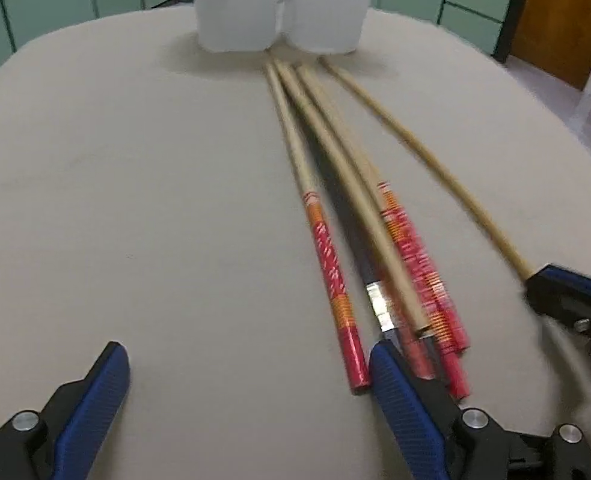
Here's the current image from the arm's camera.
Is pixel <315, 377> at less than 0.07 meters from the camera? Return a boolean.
false
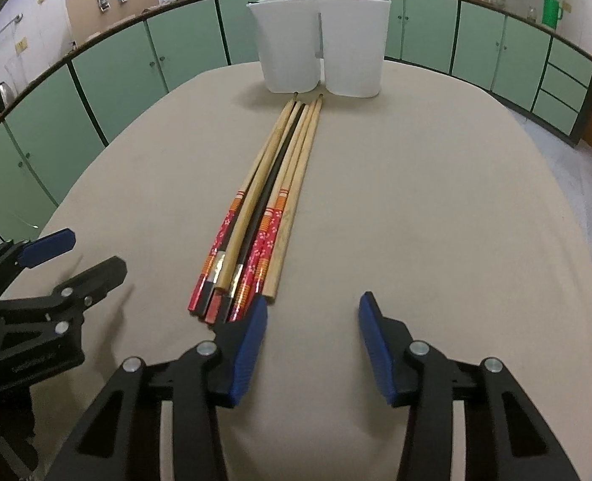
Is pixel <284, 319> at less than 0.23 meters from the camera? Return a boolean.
true
